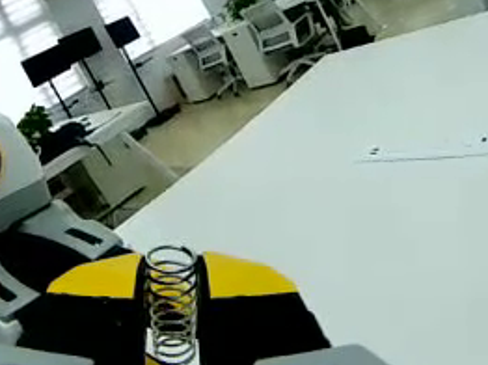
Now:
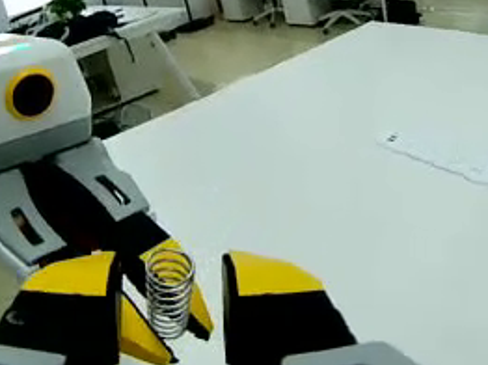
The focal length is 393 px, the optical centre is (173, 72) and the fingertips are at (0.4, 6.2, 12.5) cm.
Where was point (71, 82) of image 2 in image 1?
[17, 147]
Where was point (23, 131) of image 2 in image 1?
out of view
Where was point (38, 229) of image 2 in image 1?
[11, 288]
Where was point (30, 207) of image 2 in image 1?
[1, 271]
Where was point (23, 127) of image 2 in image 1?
out of view
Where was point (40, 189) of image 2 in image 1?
[8, 254]
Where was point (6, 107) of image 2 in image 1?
out of view
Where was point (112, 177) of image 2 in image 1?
[80, 227]
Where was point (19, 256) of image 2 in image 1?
out of view
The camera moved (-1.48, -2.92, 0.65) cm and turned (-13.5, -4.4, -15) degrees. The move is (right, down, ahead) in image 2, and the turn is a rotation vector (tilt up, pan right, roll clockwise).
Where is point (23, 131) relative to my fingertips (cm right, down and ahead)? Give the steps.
Same point in image 1: out of view, so can't triangulate
Depth: about 19.6 cm
Right of the camera: about -7.9 cm
Down from the camera: about 3.1 cm
From the fingertips = (right, down, depth) - fingertips = (-7.9, 3.1, 19.6) - (0.4, 6.2, 12.5) = (-8.3, -3.1, 7.1) cm
Would the fingertips close on that exact spot? no
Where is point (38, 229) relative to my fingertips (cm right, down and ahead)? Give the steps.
Same point in image 1: (11, 288)
Lens distortion: too large to triangulate
Depth: about 16.4 cm
Right of the camera: about -6.2 cm
Down from the camera: about 7.3 cm
From the fingertips = (right, down, depth) - fingertips = (-6.2, 7.3, 16.4) - (0.4, 6.2, 12.5) = (-6.6, 1.1, 3.9) cm
Would the fingertips close on that exact spot? no
